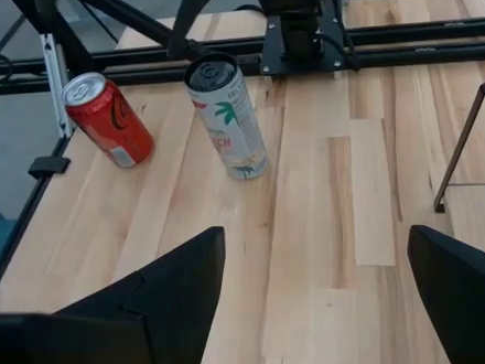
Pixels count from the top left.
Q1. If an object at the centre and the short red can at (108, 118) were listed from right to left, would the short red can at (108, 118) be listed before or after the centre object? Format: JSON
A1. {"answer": "after"}

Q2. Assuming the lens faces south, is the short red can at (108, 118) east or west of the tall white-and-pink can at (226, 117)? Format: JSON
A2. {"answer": "east"}

